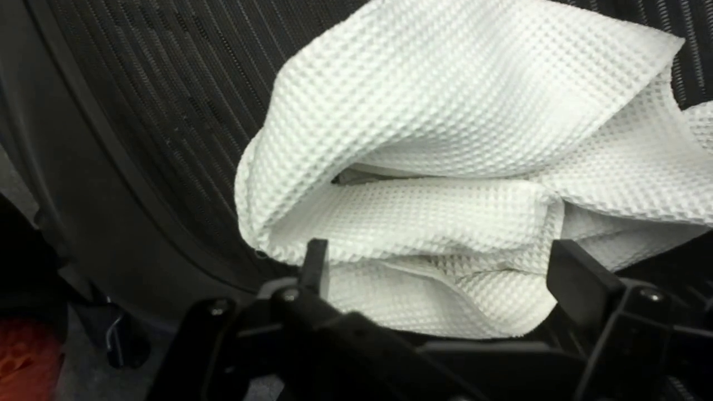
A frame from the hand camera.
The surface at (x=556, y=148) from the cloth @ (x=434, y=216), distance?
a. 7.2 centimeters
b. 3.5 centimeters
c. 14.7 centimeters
a
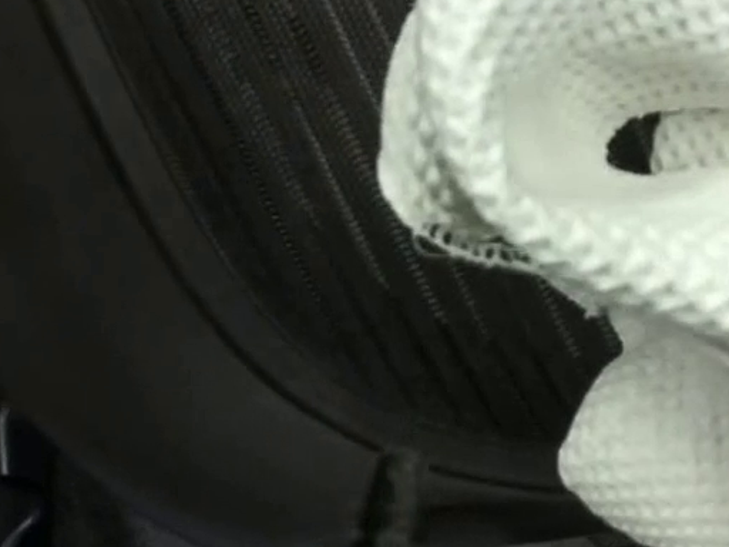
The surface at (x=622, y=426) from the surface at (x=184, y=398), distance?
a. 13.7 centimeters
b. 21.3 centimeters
a
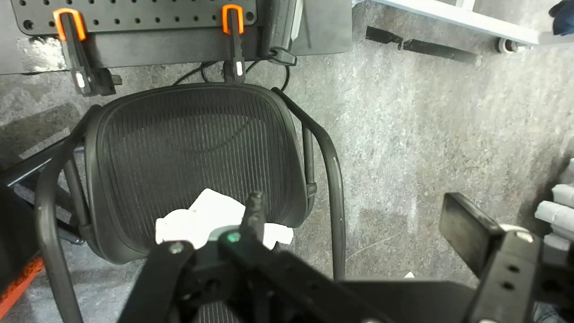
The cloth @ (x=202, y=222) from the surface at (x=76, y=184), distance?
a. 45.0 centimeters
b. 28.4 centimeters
b
